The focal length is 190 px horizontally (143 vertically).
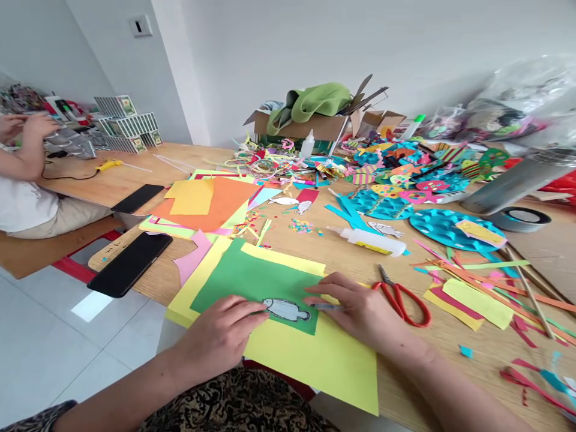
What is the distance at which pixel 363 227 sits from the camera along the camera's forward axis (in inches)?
19.36

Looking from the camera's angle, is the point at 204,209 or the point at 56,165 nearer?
the point at 204,209

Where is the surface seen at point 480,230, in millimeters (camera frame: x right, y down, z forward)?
(368, 39, 493)

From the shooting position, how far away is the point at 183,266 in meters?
0.33

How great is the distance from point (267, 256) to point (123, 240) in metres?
0.33

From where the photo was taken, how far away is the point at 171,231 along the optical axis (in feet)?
1.27

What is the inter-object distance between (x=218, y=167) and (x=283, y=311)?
602 mm

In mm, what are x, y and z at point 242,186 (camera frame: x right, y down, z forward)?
(-135, -117, 549)

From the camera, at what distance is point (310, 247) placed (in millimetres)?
414

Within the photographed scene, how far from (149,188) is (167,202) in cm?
13.8

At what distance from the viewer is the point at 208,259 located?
0.35 m

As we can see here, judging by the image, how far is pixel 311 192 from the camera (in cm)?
57.9

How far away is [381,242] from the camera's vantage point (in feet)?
1.37

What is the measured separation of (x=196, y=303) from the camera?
0.929 feet

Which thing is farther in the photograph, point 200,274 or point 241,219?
point 241,219

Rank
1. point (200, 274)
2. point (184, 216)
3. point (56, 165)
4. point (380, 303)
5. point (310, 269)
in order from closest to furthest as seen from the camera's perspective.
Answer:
point (380, 303) < point (200, 274) < point (310, 269) < point (184, 216) < point (56, 165)

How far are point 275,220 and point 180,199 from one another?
0.904ft

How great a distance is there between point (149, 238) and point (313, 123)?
0.67 meters

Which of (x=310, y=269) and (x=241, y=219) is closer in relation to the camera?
(x=310, y=269)

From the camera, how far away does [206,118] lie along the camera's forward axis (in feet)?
3.91

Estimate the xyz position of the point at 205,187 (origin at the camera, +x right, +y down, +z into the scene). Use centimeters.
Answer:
(-24.2, -11.3, 51.5)

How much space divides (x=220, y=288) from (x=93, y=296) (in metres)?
5.94

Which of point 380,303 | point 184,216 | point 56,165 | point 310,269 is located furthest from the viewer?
point 56,165
